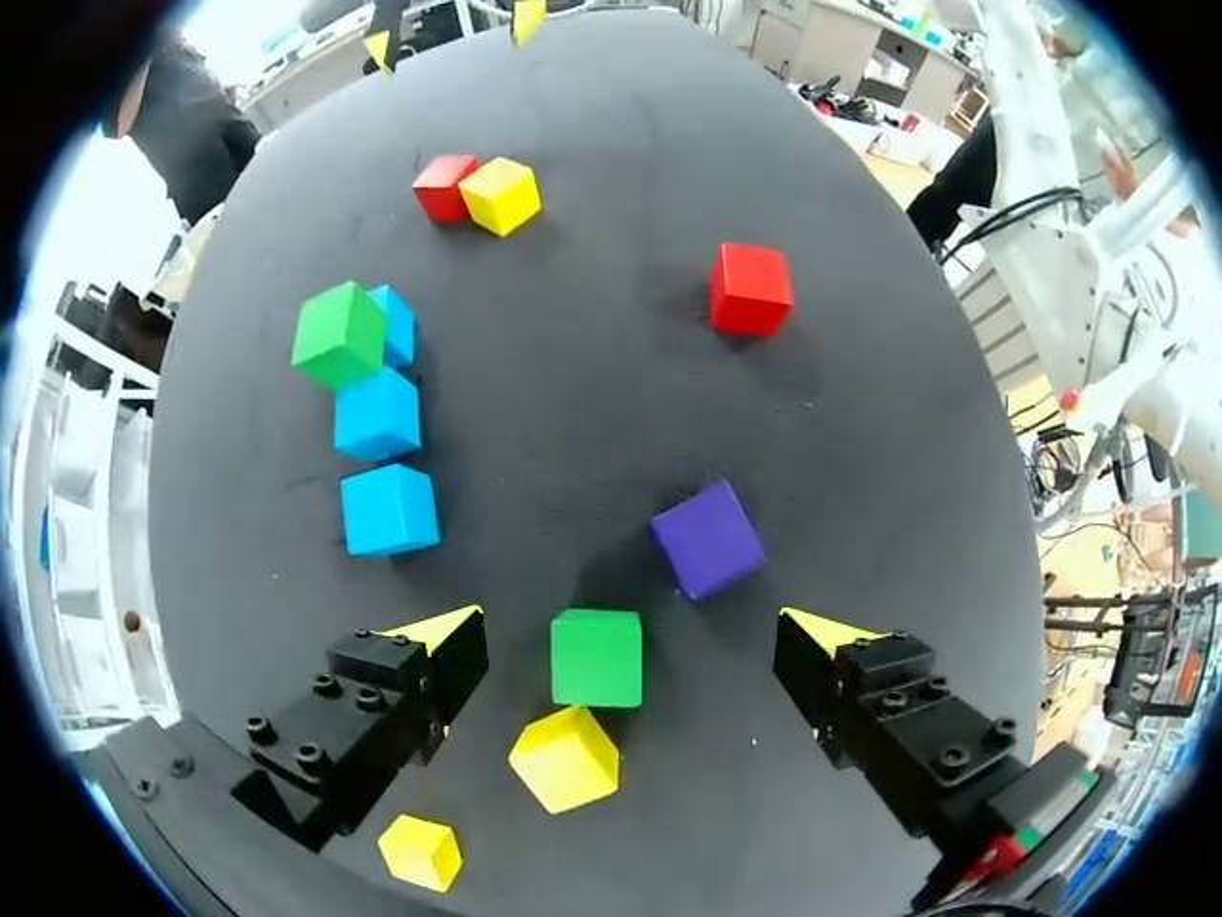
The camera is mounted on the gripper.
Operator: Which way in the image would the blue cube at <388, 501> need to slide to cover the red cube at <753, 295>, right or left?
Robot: Right.
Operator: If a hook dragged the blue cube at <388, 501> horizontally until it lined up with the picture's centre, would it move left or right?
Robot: Right.
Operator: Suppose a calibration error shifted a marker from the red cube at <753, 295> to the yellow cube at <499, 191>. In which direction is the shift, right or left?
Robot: Left.
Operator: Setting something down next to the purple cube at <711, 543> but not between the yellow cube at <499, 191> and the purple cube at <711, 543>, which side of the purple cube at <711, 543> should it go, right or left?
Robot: Right.
